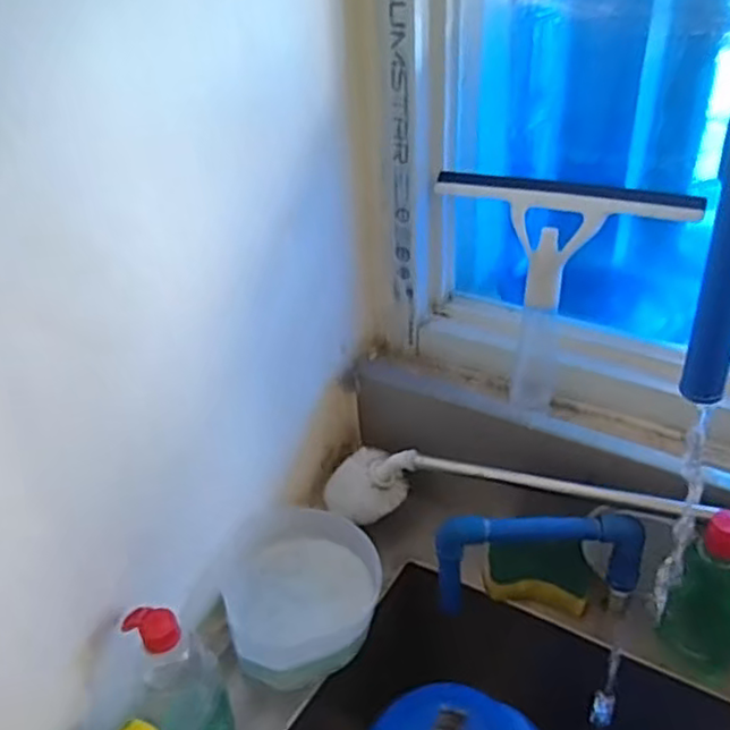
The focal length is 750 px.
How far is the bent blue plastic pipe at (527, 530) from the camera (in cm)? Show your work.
Edge pixels: (438, 566), (643, 549)
Real size: about 18.7 cm
Size in pixels = sqrt((643 - 438)^2 + (566 - 549)^2) = 206 px
Depth = focal length * real size / size in pixels = 750 * 18.7 / 206 = 68.1 cm
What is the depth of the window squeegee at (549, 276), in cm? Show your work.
Edge pixels: (446, 196), (702, 198)
Real size: about 24.6 cm
Size in pixels = sqrt((702 - 446)^2 + (198 - 196)^2) = 256 px
Depth = focal length * real size / size in pixels = 750 * 24.6 / 256 = 72.1 cm
